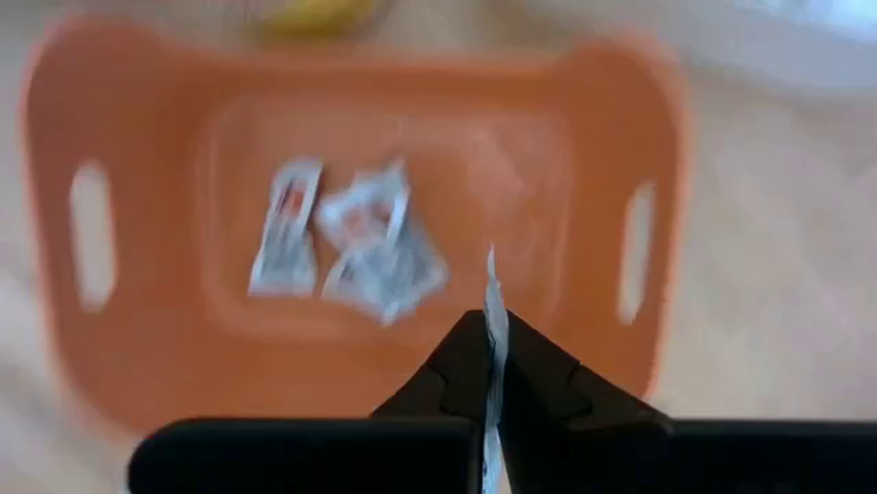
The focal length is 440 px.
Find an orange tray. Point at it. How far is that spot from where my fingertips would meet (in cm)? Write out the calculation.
Where the fingertips would meet: pixel (483, 324), depth: about 10.9 cm
Orange tray: pixel (137, 342), depth: about 17.6 cm
Ahead = object depth - fingertip depth = 17.6 - 10.9 = 6.7 cm
Right of the fingertips: about -13.2 cm
Down from the fingertips: about 1.9 cm
Straight-line distance = sqrt(ahead^2 + right^2 + down^2) = sqrt(6.7^2 + (-13.2)^2 + 1.9^2) = 14.9 cm
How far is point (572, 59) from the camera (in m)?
0.153
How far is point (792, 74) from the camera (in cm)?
20.2
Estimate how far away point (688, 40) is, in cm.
19.8
